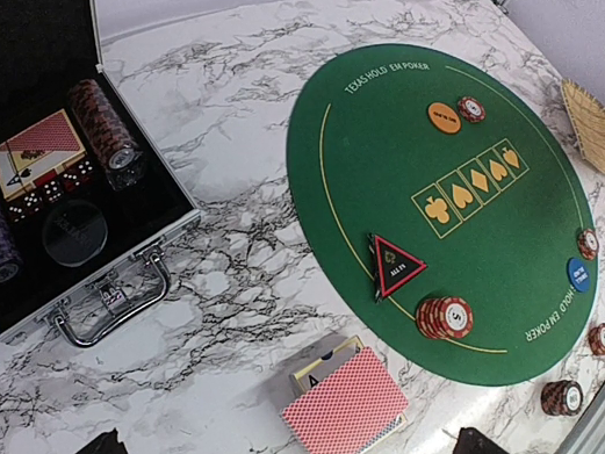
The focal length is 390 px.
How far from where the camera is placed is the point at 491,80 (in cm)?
56.7

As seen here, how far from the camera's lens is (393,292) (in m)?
0.36

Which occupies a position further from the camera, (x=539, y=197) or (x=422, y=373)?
(x=539, y=197)

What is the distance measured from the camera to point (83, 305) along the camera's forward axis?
294mm

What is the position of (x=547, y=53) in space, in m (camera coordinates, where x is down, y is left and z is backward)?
(-0.421, -0.585, -0.754)

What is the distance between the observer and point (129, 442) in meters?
0.26

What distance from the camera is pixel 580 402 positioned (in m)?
0.33

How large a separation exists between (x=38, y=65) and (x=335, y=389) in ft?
1.28

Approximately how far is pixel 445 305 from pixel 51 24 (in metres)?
0.44

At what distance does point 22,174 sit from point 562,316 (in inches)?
24.43

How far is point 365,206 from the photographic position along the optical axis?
399 mm

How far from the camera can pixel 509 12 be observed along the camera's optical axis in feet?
2.61

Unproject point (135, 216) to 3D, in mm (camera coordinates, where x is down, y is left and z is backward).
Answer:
(-11, 145, -321)

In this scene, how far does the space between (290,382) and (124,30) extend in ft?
1.54

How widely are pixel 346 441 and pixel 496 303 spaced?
0.23 m

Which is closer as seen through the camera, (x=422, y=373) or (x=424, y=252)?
(x=422, y=373)

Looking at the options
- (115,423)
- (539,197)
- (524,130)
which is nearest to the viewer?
(115,423)

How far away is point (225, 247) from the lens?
13.64 inches

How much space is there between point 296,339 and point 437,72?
1.432 feet

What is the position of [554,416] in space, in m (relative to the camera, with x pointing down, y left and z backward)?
(0.209, -0.292, -0.348)

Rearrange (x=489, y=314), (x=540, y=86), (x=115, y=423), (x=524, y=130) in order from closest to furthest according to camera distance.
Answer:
(x=115, y=423) < (x=489, y=314) < (x=524, y=130) < (x=540, y=86)

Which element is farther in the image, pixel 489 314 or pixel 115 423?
pixel 489 314

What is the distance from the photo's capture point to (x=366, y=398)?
11.22 inches
